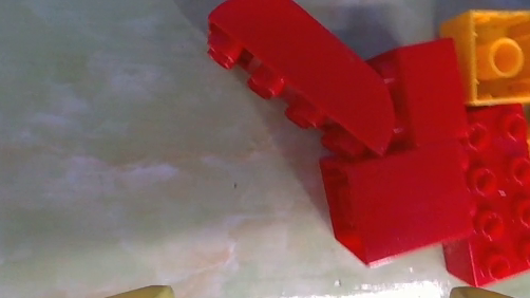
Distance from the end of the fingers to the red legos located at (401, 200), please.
approx 4.5 centimetres
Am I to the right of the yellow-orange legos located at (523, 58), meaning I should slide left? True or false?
false
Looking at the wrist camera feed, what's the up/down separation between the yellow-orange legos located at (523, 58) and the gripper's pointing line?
I'd say 2.9 centimetres up.
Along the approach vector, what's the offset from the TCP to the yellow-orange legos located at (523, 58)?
8.0 centimetres along the approach axis.
